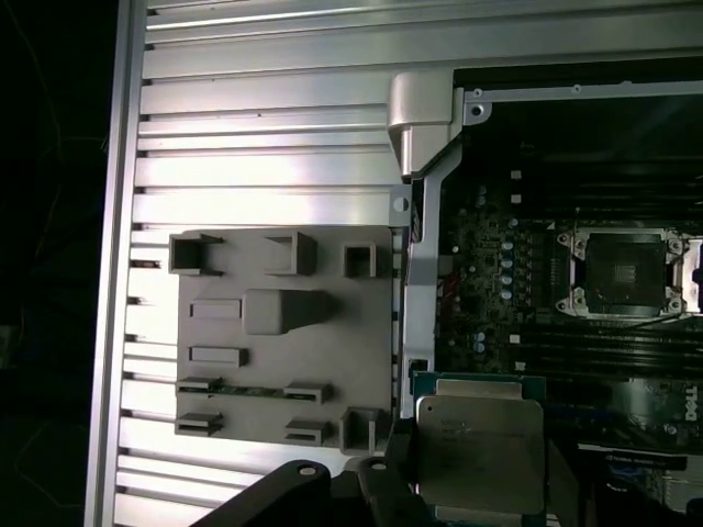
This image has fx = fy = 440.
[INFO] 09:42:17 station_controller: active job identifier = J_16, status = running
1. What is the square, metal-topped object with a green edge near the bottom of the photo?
A computer processor (CPU)
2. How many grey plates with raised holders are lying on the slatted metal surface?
There is one such plate.
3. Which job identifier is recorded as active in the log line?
The active job identifier is J_16.
4. Please estimate how far the point at x=173, y=306 lies from the cpu at x=479, y=450. (in inches)
14.5
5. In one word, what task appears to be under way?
Assembly
6. What's the depth of the point at x=331, y=352 in this frame (inches)?
15.4
